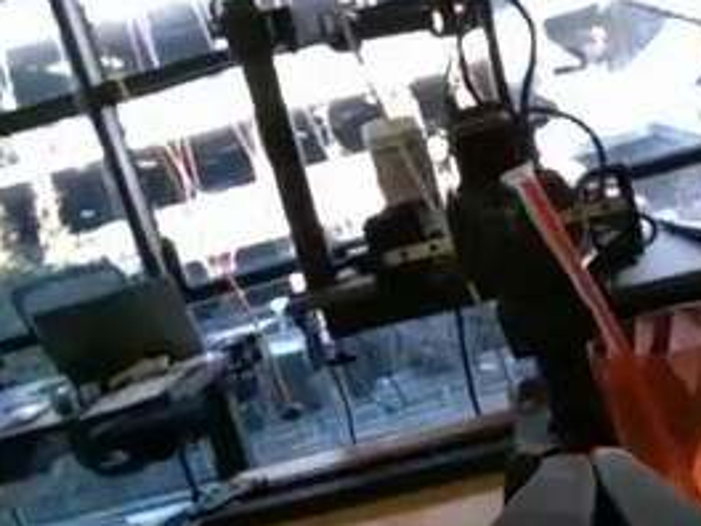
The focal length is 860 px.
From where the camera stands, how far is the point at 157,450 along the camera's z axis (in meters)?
2.643

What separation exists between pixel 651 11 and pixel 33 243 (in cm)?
249.0

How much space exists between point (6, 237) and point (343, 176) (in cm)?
153.9

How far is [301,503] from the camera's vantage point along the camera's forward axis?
81.0cm

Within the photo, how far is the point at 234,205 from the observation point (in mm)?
3434

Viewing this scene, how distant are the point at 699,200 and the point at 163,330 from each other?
1.511 m

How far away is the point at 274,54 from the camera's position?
126.5 cm

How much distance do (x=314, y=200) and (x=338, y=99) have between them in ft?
5.325

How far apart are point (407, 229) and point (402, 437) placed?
37.0 centimetres

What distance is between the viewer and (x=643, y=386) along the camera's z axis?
1.380ft

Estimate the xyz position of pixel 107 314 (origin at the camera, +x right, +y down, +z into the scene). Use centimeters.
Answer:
(-61.5, 14.1, 238.2)

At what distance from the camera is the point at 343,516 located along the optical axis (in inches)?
30.41

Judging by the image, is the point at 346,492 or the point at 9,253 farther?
the point at 9,253

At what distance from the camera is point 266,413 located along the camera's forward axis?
2593 millimetres

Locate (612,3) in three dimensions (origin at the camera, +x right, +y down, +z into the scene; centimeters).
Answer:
(89.6, -88.8, 290.6)

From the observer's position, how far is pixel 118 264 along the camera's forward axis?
3515mm

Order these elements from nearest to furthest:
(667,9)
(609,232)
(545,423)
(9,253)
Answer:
(609,232) < (545,423) < (667,9) < (9,253)

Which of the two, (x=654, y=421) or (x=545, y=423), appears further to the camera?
(x=545, y=423)

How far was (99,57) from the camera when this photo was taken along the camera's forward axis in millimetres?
3453

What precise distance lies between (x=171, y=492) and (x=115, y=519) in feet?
0.887

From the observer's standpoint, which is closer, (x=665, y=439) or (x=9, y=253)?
(x=665, y=439)

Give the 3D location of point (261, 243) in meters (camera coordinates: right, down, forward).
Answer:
(-0.321, -0.070, 3.423)

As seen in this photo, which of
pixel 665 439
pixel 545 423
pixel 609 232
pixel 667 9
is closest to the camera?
pixel 665 439
